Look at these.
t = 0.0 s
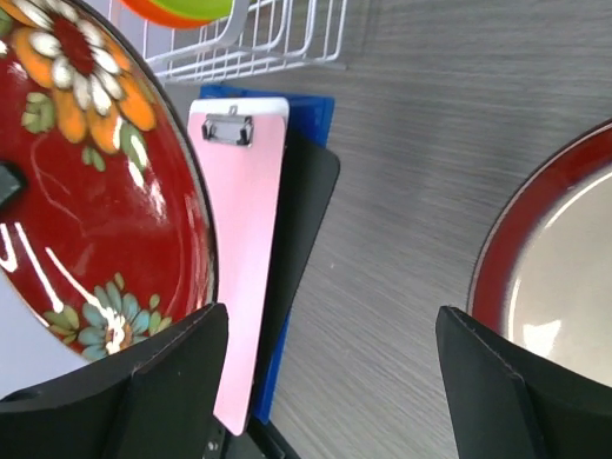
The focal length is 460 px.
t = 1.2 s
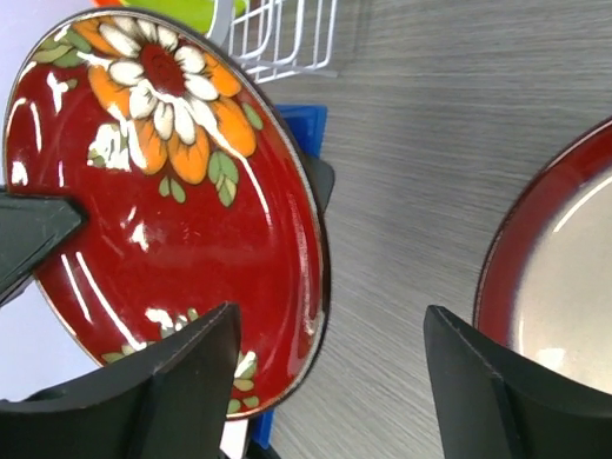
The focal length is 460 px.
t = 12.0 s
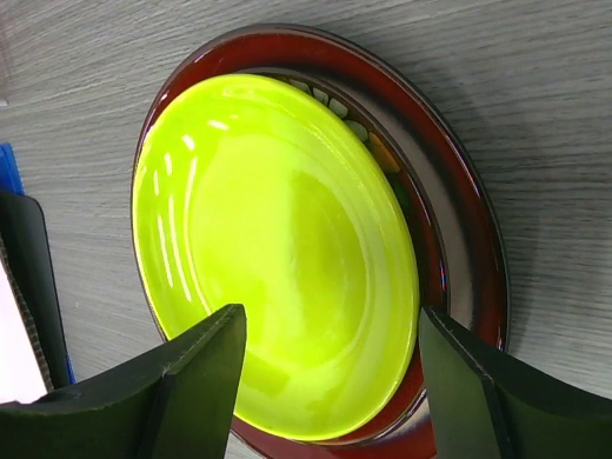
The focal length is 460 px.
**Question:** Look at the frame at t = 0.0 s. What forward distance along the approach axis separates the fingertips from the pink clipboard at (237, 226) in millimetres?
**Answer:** 236

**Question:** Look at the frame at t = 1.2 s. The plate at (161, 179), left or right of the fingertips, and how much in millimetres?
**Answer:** left: 66

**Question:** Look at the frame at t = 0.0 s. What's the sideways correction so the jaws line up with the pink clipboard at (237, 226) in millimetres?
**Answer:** left: 99

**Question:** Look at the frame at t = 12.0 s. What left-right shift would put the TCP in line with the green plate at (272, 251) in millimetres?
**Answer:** left: 24

